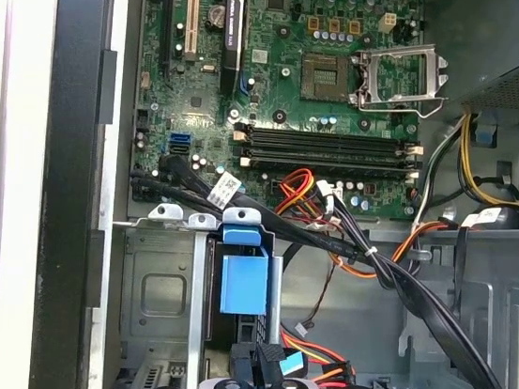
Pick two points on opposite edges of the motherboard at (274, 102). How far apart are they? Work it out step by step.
Actual size ≈ 23.2 cm
Endpoints: (138, 102), (412, 104)
Size in the image = √((412 - 138)² + (104 - 102)²) = 274 px
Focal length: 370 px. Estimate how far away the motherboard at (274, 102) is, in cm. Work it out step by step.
Depth = focal length · actual size / size in the image = 370 · 23.2 / 274 = 31.3 cm
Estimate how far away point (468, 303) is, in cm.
25.2
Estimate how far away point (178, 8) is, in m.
0.31
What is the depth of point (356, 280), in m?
0.33
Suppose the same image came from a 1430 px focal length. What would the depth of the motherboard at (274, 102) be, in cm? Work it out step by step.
Depth = focal length · actual size / size in the image = 1430 · 23.2 / 274 = 121.1 cm
